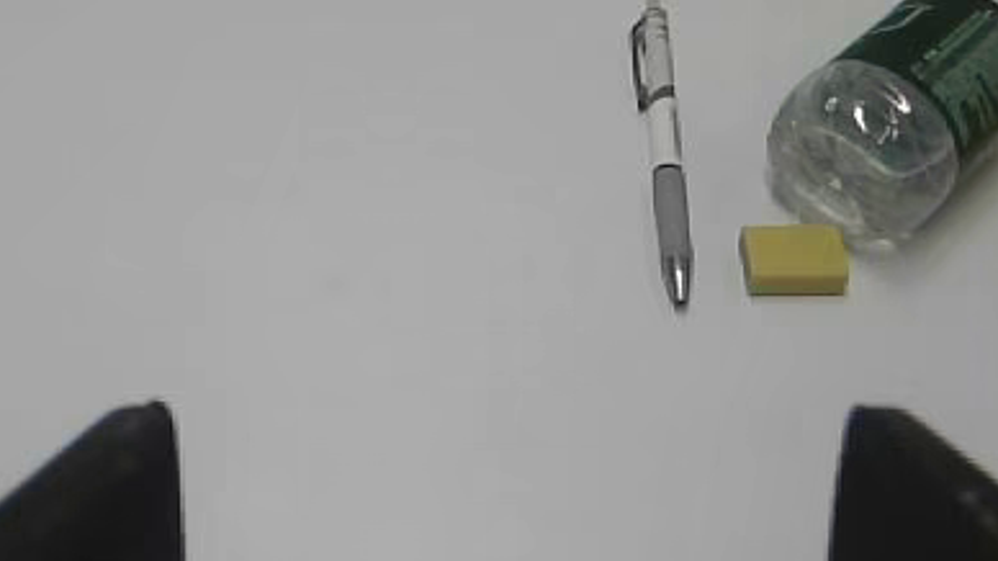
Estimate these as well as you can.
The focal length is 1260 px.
The object referred to as the yellow eraser located at (785, 256) is roughly 3 centimeters long.
